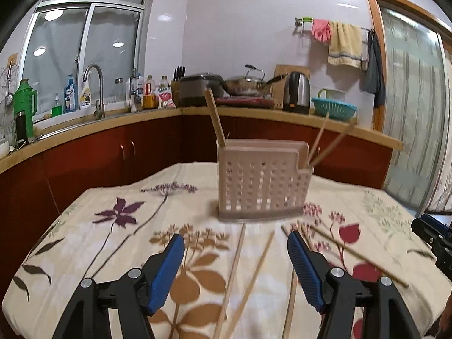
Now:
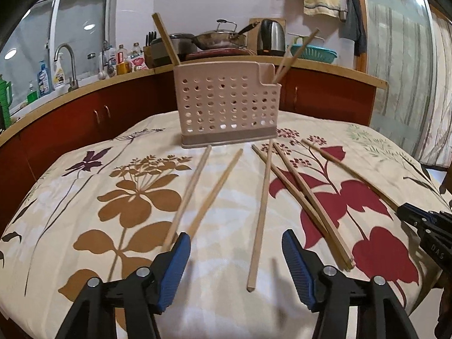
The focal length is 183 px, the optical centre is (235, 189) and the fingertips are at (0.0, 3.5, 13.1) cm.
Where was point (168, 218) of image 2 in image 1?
[217, 301]
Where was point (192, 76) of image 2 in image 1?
[236, 159]
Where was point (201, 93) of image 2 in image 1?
[243, 176]
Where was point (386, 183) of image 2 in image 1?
[392, 261]
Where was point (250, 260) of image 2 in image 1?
[281, 337]
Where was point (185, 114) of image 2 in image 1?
[226, 193]
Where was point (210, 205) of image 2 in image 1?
[250, 291]
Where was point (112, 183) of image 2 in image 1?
[153, 251]
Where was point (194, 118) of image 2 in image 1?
[233, 198]
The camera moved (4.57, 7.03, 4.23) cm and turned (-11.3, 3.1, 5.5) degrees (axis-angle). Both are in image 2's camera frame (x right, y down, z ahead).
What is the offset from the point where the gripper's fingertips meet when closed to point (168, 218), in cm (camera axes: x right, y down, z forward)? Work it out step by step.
Match in image 1: (217, 301)
Lens distortion: significant, but it mostly cancels in the depth
Corrected for the turn = (217, 301) rotated by (11.3, -3.1, -5.5) degrees = (217, 258)
Shift in x = 217 - 168 = 49 px
Pixels from centre = 217 - 235 = -18 px
Depth = (focal length · move right - pixels from centre · move ahead) / shift = (183 · 4.57 - (-18) · 4.23) / 49 = (836.31 - (-76.14)) / 49 = 912.45 / 49 = 18.6 cm
Right of the camera ≈ -7.1 cm
Down from the camera ≈ 3.2 cm
From the fingertips = (right, down, depth) - fingertips = (-7.1, 3.2, 18.6) - (0.0, 3.5, 13.1) = (-7.1, -0.3, 5.5) cm
Is that point where the fingertips would close? no
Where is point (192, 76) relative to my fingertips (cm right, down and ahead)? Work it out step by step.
Match in image 1: (236, 159)
Lens distortion: too large to triangulate
Depth ≈ 23.3 cm
Right of the camera ≈ -6.5 cm
Down from the camera ≈ -17.2 cm
From the fingertips = (right, down, depth) - fingertips = (-6.5, -17.2, 23.3) - (0.0, 3.5, 13.1) = (-6.5, -20.7, 10.2) cm
Is that point where the fingertips would close? no
